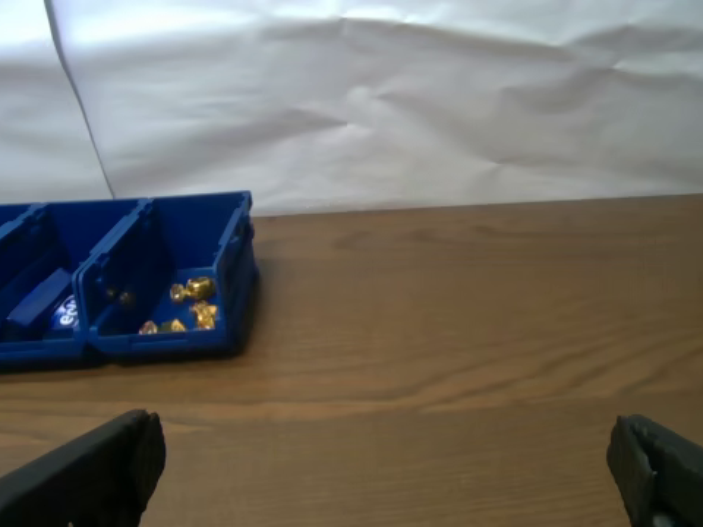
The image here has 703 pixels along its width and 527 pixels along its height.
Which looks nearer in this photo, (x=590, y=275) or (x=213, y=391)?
(x=213, y=391)

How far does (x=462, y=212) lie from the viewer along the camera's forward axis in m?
0.601

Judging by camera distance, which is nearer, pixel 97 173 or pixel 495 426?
pixel 495 426

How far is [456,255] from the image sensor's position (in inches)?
19.92

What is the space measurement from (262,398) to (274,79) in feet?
1.146

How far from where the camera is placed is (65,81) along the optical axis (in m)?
0.532

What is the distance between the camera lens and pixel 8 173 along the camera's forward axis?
585 mm

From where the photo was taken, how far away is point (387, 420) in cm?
31.4

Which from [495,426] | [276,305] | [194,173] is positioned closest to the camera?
[495,426]

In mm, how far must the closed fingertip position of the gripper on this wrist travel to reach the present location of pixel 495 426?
232

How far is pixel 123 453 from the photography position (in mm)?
86

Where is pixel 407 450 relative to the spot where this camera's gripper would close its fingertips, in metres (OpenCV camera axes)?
(0.026, 0.084, 0.194)

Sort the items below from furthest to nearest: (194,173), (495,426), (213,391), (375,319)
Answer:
(194,173)
(375,319)
(213,391)
(495,426)

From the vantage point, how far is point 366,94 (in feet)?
1.759

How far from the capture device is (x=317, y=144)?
56.5 cm

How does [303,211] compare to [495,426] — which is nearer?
[495,426]

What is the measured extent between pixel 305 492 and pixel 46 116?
505 mm

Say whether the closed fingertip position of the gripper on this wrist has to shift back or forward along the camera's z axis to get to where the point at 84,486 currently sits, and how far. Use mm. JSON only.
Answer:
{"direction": "back", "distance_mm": 23}

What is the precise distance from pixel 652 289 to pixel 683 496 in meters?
0.423

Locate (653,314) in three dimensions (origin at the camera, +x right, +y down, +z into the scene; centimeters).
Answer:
(26.2, 4.4, 39.4)

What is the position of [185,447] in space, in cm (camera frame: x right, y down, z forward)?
(-10.4, 11.6, 30.9)

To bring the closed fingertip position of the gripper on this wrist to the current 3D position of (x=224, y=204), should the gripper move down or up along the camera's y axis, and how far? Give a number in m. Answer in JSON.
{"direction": "up", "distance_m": 0.088}

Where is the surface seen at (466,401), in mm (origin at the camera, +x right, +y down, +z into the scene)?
(79, 95, 322)

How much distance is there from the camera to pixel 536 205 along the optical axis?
0.612 metres

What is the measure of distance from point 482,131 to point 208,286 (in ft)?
1.164

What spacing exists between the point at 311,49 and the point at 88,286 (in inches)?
12.74

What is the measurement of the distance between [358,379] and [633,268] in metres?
0.311
